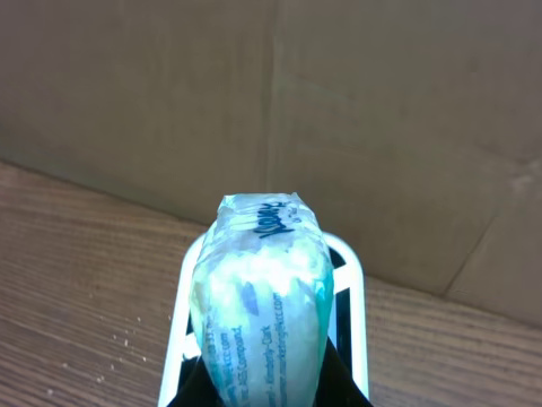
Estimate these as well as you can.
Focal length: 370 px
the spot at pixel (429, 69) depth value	17.0 centimeters
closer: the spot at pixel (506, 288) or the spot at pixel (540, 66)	the spot at pixel (540, 66)
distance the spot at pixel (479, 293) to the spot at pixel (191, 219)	22.4 centimeters
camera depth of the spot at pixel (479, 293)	24.7 centimeters
